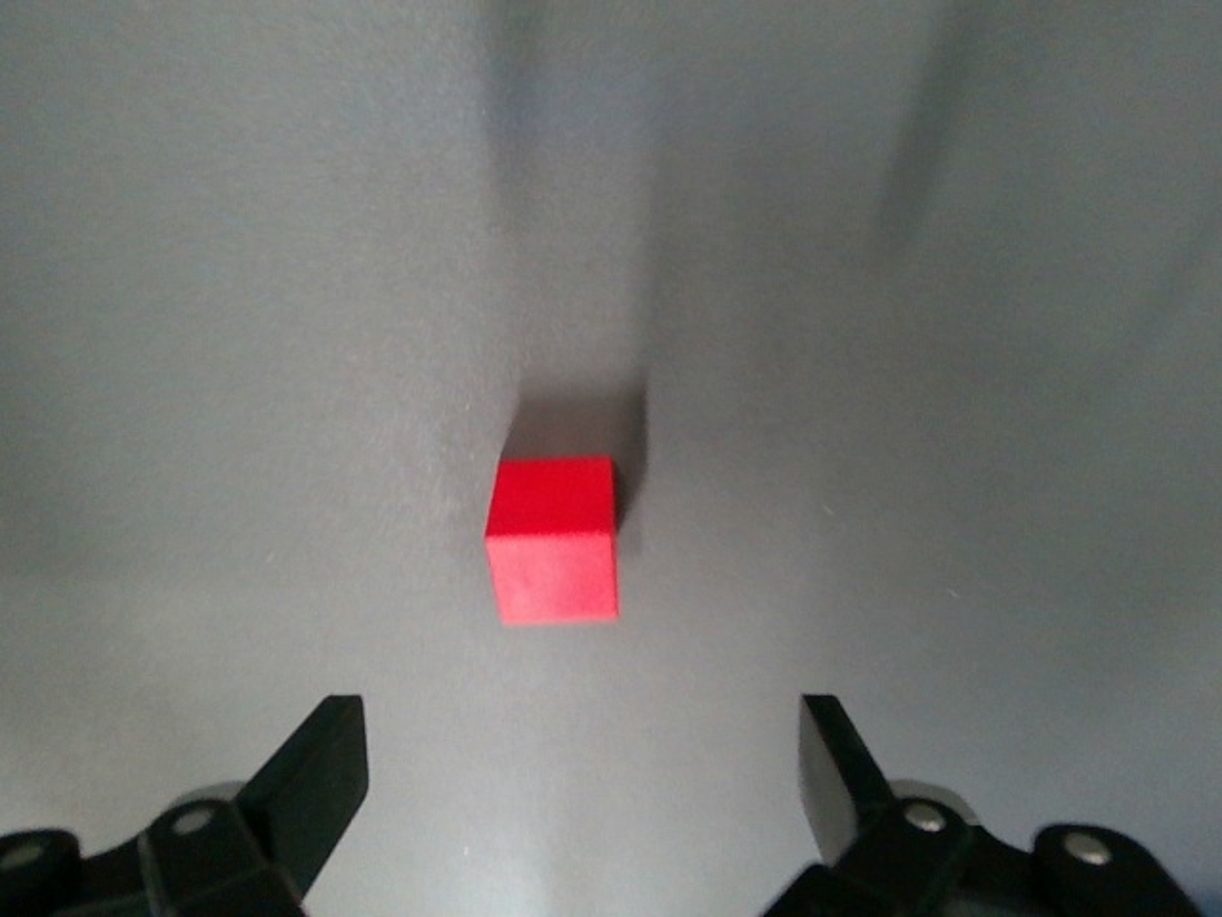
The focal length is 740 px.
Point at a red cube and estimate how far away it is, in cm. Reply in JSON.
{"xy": [548, 539], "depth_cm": 19.8}
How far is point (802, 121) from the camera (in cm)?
17.0
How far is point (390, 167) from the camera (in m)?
0.175
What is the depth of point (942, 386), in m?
0.212
